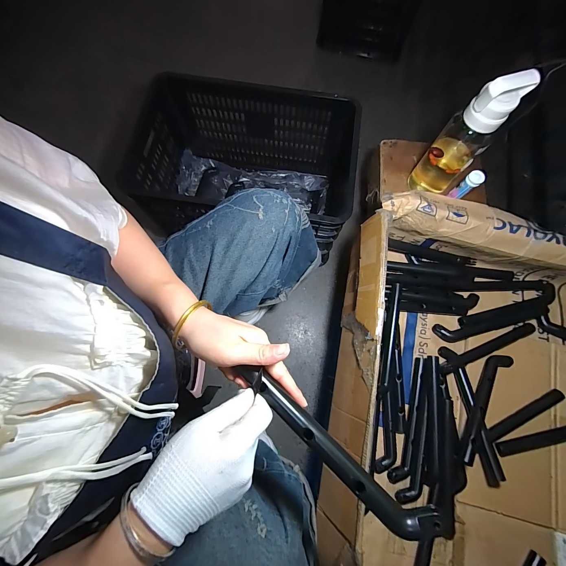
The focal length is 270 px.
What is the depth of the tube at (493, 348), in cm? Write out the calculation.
Opposite edges: (441, 367), (532, 324)
Actual span ≈ 21.5 cm
Span in the image = √((532 - 441)² + (367 - 324)²) = 101 px
Depth = focal length × actual span / span in the image = 270 × 21.5 / 101 = 57.5 cm
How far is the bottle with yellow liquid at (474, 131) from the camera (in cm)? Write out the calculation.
Opposite edges: (521, 71), (420, 190)
Actual span ≈ 32.6 cm
Span in the image = √((521 - 420)² + (190 - 71)²) = 156 px
Depth = focal length × actual span / span in the image = 270 × 32.6 / 156 = 56.4 cm
